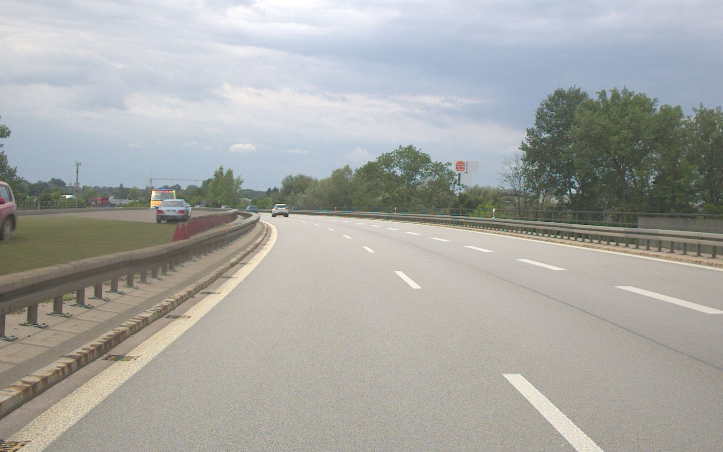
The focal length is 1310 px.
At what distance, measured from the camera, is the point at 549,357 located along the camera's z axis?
41.6 feet

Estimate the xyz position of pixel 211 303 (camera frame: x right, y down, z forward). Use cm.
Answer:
(-224, 116, 1952)

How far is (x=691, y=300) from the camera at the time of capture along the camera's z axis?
19891 mm

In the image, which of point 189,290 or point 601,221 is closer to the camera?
point 189,290

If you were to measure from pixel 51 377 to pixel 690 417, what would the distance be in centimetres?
497

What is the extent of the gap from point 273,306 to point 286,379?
25.1 ft

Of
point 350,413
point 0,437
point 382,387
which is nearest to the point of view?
point 0,437

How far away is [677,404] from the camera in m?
9.82

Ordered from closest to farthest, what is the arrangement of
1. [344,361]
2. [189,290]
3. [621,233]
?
[344,361], [189,290], [621,233]

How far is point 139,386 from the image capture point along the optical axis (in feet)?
35.2

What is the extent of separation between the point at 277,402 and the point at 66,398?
164cm

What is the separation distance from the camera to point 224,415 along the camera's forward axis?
9.19 metres

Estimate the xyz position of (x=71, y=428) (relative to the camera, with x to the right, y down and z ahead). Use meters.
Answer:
(-1.93, 1.34, 8.67)

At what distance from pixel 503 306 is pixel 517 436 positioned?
33.9 feet

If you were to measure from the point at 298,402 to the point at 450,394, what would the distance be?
4.01ft

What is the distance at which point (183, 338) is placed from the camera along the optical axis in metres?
14.5

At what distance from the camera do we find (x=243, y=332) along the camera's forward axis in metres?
15.2

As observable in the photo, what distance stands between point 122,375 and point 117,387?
0.74 metres

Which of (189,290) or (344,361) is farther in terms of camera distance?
(189,290)

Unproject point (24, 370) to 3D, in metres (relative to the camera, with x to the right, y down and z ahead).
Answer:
(-2.72, 1.15, 10.53)

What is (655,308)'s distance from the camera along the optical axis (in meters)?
18.2

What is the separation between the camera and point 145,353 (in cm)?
1311

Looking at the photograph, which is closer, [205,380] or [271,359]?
[205,380]
